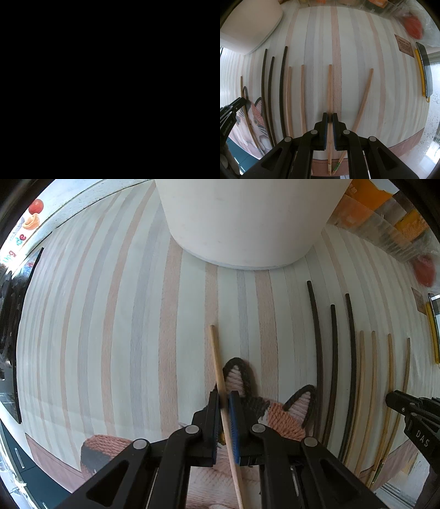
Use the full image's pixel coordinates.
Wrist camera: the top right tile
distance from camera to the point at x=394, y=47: 4.6 inches.
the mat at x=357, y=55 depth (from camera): 4.7 inches.
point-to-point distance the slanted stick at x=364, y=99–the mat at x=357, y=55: 2.8 inches.
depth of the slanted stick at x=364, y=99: 5.0 inches.
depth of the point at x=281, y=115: 4.9 inches.
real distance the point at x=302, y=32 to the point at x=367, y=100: 6.2 inches.
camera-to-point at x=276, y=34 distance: 4.3 inches.
